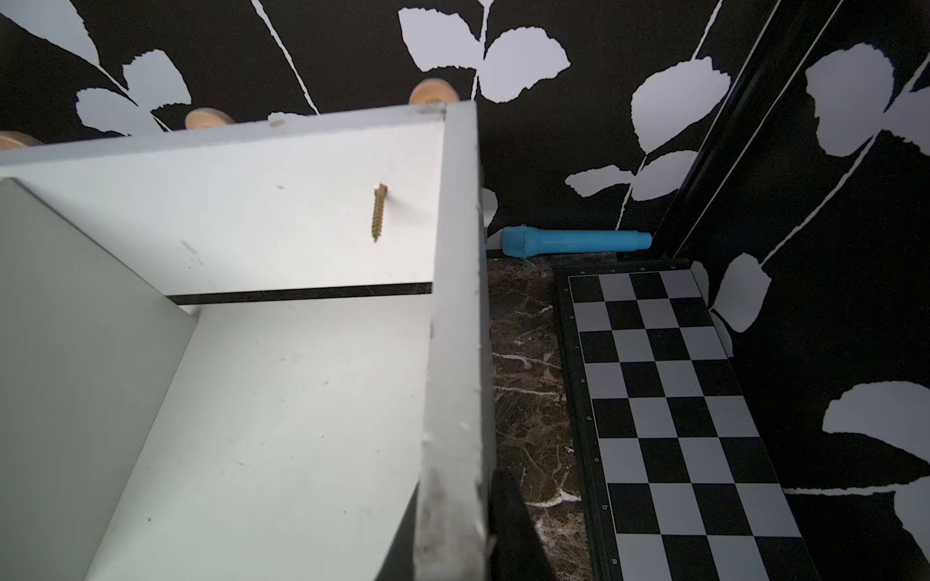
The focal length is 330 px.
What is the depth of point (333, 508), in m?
0.16
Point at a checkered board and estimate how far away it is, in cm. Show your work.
Position in the image: (670, 402)
Opposite edges: (574, 440), (750, 414)
Size in the image = sqrt((750 - 574)^2 + (440 - 414)^2) = 178 px
Actual size: about 18.2 cm
Distance from the camera = focal length * actual size / size in the image = 330 * 18.2 / 178 = 33.7 cm
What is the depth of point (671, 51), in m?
0.31
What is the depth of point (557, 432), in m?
0.39
